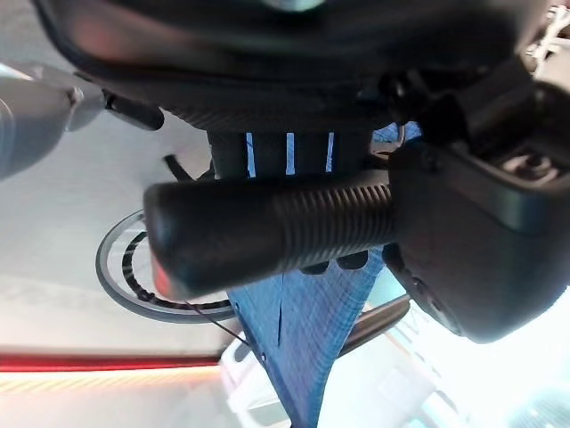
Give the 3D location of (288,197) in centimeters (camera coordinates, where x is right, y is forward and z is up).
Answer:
(-0.3, 7.5, 0.7)

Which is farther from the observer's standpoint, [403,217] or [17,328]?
[17,328]

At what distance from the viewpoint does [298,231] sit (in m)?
0.07

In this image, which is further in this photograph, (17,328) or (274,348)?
(17,328)

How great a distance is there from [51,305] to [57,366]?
0.936ft

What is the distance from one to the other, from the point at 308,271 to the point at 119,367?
4.393ft

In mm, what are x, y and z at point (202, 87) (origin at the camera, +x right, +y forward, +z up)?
(-19, 55, 27)

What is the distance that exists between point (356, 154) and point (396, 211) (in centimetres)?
2.2

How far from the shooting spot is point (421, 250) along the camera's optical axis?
7.5 cm

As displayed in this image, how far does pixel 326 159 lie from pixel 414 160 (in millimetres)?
35

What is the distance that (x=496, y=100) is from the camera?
48 millimetres

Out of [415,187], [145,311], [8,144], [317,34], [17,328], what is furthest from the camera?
[17,328]

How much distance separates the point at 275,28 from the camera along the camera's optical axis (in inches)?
1.80

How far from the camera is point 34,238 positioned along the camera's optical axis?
2.260 feet

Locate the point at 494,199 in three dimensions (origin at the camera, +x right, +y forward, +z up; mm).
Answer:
(37, 50, 4)

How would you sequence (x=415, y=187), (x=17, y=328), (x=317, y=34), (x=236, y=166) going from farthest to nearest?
1. (x=17, y=328)
2. (x=236, y=166)
3. (x=415, y=187)
4. (x=317, y=34)

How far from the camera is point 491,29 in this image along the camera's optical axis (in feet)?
0.14

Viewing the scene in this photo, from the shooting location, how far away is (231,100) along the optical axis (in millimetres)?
59

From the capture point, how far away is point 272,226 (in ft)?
0.23

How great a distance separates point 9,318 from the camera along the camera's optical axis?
747mm

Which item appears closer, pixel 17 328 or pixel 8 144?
pixel 8 144

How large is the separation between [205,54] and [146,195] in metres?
0.04
